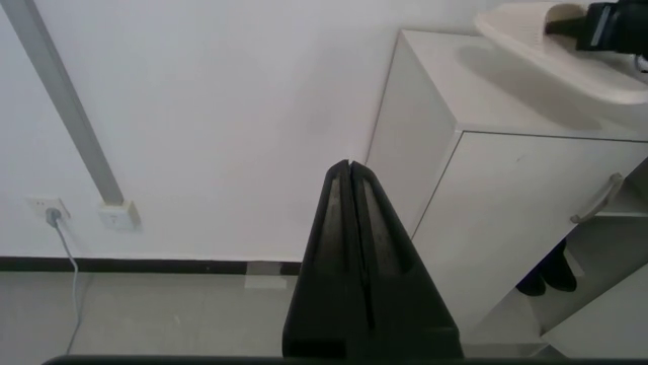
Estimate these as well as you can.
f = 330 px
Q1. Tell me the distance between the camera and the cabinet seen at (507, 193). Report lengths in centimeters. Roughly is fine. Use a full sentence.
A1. The camera sees the cabinet seen at (507, 193) at a depth of 38 cm.

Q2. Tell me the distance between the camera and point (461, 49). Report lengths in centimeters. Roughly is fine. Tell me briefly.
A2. The camera sees point (461, 49) at a depth of 46 cm.

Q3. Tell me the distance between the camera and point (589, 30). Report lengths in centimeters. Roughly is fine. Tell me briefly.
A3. The camera sees point (589, 30) at a depth of 29 cm.

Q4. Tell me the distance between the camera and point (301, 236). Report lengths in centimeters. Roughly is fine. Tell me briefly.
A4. The camera sees point (301, 236) at a depth of 87 cm.

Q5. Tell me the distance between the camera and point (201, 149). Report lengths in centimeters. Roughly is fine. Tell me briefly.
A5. The camera sees point (201, 149) at a depth of 66 cm.

